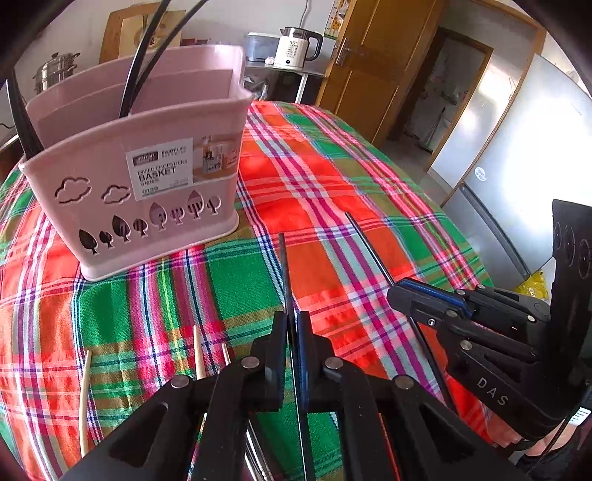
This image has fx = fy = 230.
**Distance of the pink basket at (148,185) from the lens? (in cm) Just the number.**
10.7

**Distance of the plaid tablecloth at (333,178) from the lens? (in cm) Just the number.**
26.3

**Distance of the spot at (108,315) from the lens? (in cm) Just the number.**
11.3

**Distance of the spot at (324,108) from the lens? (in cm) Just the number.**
108.2

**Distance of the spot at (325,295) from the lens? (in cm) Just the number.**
16.6

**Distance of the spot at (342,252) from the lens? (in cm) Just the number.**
19.3

